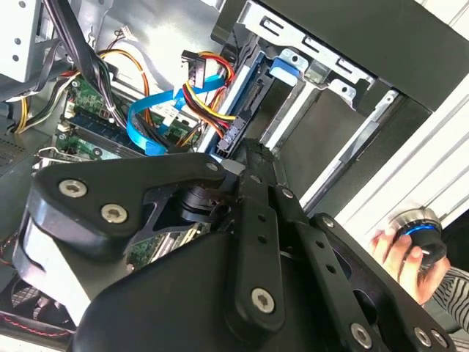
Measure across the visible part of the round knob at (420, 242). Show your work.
Physical size ≈ 7.7 cm
Edges: (410, 209), (428, 264)
Apparent size = √((428 − 410)² + (264 − 209)²) = 58 px
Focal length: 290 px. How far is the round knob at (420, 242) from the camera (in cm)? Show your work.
Depth = focal length × physical size / apparent size = 290 × 7.7 / 58 = 38.5 cm
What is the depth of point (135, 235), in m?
0.070
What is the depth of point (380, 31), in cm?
14.3
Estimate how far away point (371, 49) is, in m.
0.147
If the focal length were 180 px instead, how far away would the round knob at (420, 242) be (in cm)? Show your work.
Depth = focal length × physical size / apparent size = 180 × 7.7 / 58 = 23.9 cm
